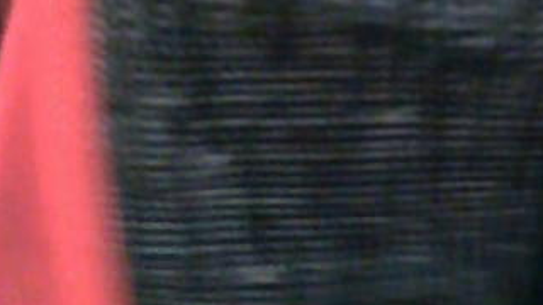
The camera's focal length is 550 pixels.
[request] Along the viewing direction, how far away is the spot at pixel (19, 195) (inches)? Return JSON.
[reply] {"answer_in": 2.7}
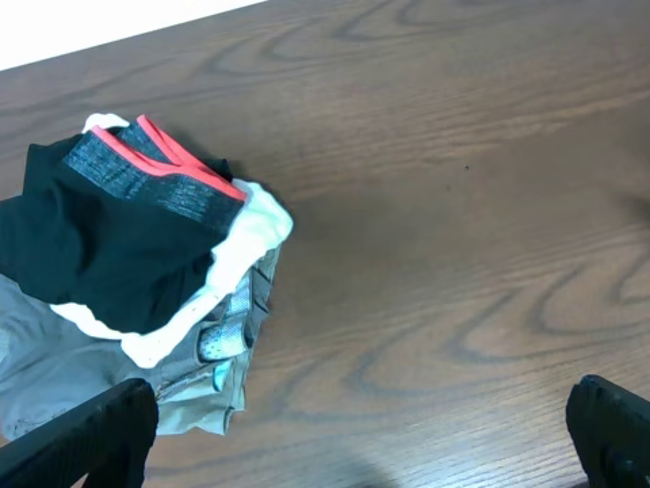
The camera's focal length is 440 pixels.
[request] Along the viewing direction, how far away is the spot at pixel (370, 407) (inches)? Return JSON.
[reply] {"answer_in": 18.1}
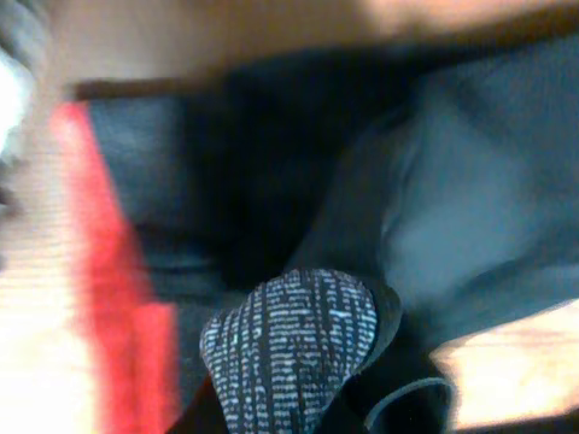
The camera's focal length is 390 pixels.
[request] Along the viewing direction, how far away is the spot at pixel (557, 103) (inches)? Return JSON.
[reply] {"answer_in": 8.6}
